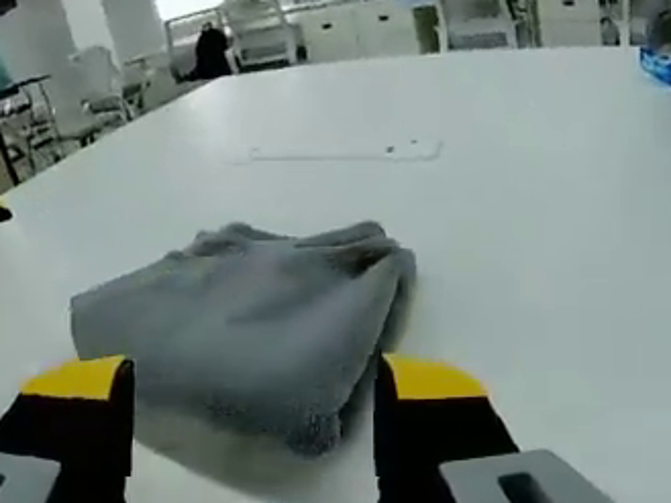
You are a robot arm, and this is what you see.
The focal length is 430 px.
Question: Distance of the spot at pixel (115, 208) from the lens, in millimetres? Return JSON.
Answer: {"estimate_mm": 512}

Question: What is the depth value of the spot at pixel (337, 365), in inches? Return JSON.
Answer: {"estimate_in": 8.1}

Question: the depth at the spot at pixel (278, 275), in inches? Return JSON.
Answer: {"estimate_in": 11.0}

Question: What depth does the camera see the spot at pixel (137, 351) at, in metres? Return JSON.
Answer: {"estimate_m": 0.228}

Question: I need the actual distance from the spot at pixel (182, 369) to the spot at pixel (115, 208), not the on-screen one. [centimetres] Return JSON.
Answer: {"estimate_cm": 38.2}

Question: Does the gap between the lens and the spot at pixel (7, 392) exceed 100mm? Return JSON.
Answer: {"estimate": true}

